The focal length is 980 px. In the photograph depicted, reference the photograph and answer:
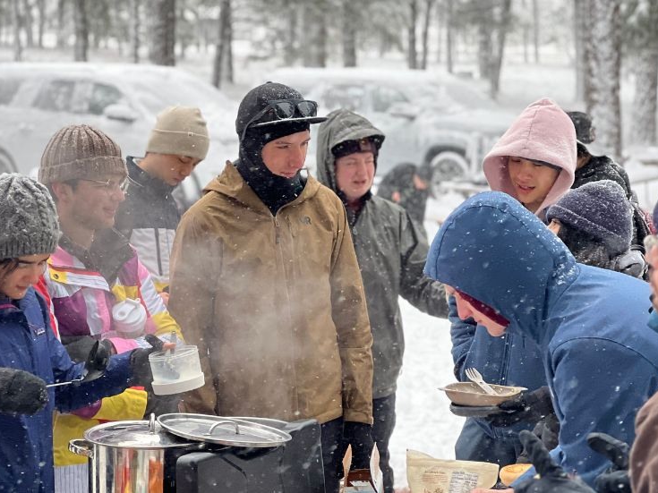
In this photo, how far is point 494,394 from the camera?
10.2 feet

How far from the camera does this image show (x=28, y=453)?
9.84 ft

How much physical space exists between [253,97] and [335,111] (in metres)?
1.16

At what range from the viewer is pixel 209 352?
3810mm

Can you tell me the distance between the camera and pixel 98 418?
3.59 meters

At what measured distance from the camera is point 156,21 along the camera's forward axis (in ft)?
55.1

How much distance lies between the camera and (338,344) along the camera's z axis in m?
4.06

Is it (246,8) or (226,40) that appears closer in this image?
(226,40)

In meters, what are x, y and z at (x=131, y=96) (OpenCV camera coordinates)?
(-2.99, -2.27, 14.71)

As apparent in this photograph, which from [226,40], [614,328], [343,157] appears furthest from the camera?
[226,40]

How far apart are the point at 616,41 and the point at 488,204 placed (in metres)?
14.7

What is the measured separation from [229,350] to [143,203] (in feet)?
4.15

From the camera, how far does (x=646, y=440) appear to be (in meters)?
1.89

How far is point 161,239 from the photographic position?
186 inches

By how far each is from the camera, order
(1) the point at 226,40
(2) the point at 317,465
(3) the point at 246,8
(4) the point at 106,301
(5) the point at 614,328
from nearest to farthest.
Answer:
(5) the point at 614,328 < (2) the point at 317,465 < (4) the point at 106,301 < (1) the point at 226,40 < (3) the point at 246,8

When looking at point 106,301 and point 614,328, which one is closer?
point 614,328

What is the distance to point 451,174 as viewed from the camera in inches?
717

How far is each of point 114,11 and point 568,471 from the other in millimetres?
53411

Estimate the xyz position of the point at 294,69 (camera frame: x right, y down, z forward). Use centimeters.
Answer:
(-70, -365, 2018)

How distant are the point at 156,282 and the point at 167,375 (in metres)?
1.60

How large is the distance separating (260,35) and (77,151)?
3009 inches

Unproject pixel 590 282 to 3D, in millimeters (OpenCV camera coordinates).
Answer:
(684, 94, 2588)

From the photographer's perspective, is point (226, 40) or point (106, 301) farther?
point (226, 40)
